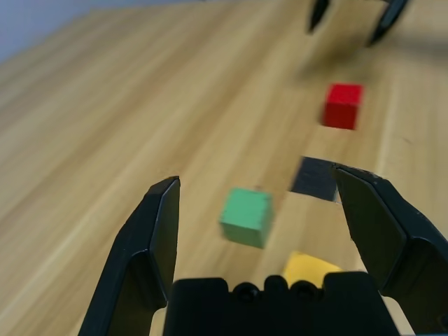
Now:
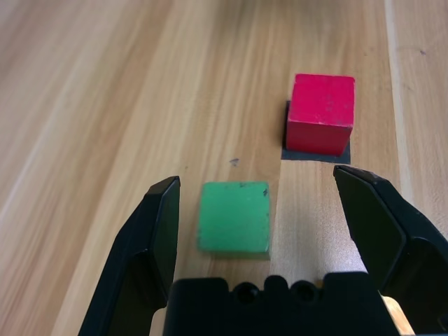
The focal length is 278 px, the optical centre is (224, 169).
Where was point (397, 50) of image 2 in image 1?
[390, 139]
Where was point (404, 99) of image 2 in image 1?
[387, 171]
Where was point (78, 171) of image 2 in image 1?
[160, 177]
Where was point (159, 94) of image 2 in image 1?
[222, 141]
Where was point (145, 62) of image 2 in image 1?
[218, 120]
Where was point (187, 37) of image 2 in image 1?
[249, 110]
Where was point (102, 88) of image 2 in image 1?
[187, 131]
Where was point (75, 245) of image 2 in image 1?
hidden
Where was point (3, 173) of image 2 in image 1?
[116, 170]
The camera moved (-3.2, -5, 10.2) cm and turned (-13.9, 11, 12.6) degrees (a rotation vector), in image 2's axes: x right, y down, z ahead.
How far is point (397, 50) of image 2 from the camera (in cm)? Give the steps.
Match in image 1: (390, 139)
Lens distortion: small
Without the rotation = (390, 139) rotated by (13.9, -11, -12.6) degrees = (316, 44)
Shift in x = 316 - 397 = -81 px
Pixels from centre = 316 - 224 = 92 px
Depth = (focal length · move right - pixels from centre · move ahead) / shift = (278 · (-3.2) - 92 · 10.2) / (-81) = (-889.6 - 938.4) / (-81) = -1828 / (-81) = 22.6 cm
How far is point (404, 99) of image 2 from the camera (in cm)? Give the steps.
Match in image 1: (387, 171)
Lens distortion: small
Without the rotation = (387, 171) rotated by (13.9, -11, -12.6) degrees = (317, 77)
Shift in x = 317 - 404 = -87 px
Pixels from centre = 317 - 224 = 93 px
Depth = (focal length · move right - pixels from centre · move ahead) / shift = (278 · (-3.2) - 93 · 10.2) / (-87) = (-889.6 - 948.6) / (-87) = -1838.2 / (-87) = 21.1 cm
